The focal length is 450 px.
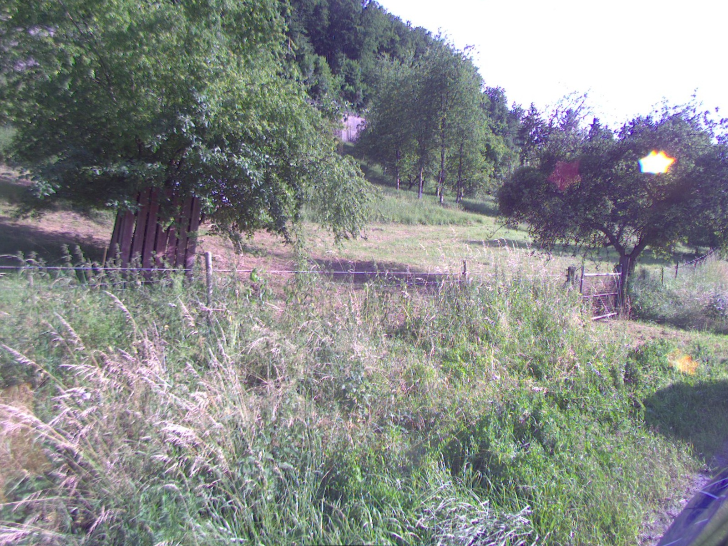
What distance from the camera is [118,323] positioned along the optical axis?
373 cm

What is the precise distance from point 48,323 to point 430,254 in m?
20.5

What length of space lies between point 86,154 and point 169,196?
161cm

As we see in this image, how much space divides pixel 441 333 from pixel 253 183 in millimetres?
4191

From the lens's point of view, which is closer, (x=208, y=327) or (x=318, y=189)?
(x=208, y=327)

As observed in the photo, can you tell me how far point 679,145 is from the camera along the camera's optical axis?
49.4 feet

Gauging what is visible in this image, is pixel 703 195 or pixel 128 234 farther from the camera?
pixel 703 195

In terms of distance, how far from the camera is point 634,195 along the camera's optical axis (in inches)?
616

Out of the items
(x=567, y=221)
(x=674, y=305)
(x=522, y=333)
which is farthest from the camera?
(x=567, y=221)

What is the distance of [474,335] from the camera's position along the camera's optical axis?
21.9ft

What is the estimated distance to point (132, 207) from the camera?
802 centimetres

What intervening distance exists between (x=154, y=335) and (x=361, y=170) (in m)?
5.07

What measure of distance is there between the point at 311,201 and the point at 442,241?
21.0m

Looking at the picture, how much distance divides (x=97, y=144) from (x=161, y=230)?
1877mm

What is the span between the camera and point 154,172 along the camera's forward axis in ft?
23.4

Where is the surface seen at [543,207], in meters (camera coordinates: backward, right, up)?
(-16.94, 6.64, 2.36)

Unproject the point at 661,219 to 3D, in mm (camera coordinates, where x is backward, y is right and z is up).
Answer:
(-14811, 9587, 1653)

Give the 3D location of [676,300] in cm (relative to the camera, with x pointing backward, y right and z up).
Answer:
(-1444, 977, -84)

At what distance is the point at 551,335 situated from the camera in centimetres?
735

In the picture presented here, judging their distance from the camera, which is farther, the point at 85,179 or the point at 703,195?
the point at 703,195

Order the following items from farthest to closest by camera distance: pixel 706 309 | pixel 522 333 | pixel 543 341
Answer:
pixel 706 309 → pixel 522 333 → pixel 543 341

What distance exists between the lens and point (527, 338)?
6626mm

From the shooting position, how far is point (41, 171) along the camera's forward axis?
626 cm
